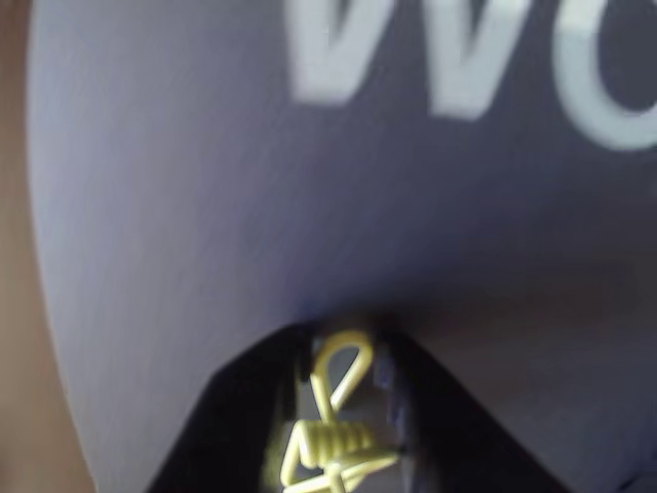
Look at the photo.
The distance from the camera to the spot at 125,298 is 4.2 inches.
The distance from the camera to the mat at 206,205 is 3.7 inches.
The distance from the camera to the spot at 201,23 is 3.0 inches.
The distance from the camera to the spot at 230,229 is 3.8 inches.
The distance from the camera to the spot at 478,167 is 3.4 inches.
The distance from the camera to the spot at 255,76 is 3.2 inches.
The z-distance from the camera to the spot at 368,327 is 4.2 inches.
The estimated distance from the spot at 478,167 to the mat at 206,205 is 2.7 inches.
